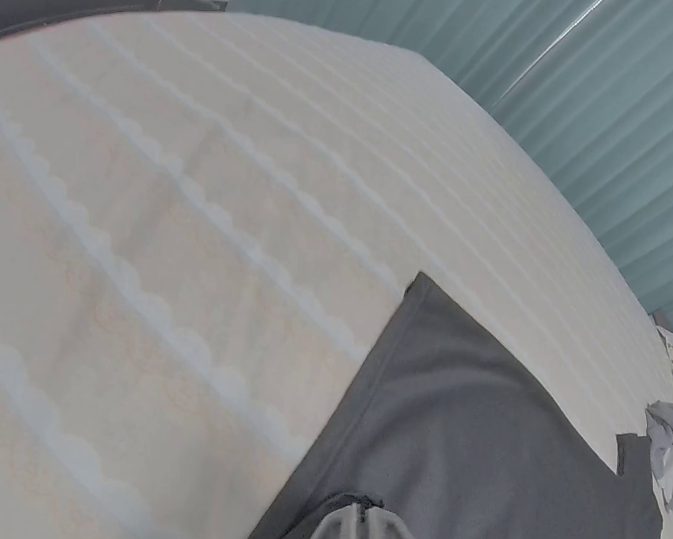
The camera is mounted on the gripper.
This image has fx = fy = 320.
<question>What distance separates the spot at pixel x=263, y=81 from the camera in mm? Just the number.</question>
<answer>385</answer>
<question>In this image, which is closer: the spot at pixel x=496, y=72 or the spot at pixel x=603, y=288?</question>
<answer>spot at pixel x=603, y=288</answer>
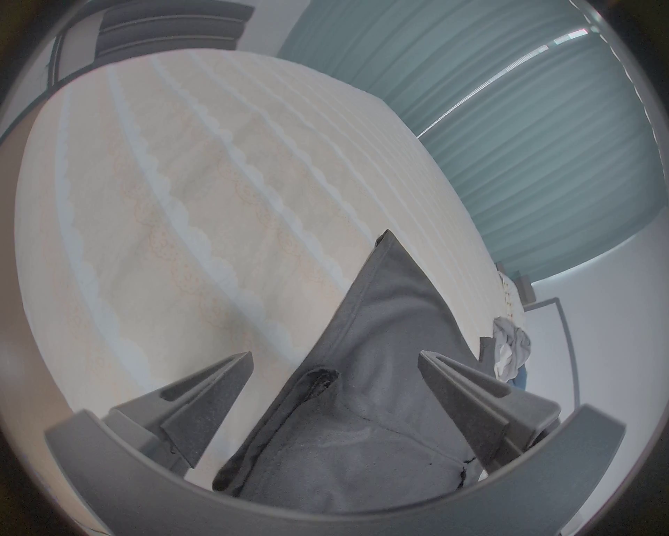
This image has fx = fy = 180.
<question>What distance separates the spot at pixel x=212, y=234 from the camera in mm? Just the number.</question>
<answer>113</answer>
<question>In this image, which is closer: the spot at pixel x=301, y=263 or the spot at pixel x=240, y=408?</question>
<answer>spot at pixel x=240, y=408</answer>
